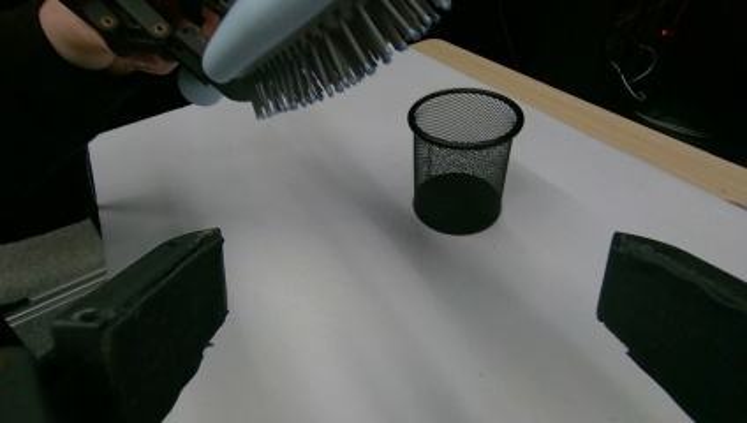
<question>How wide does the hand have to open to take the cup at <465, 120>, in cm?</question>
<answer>7.4</answer>
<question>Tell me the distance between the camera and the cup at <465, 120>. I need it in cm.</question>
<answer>35.3</answer>
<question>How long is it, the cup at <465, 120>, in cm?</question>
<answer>12.7</answer>
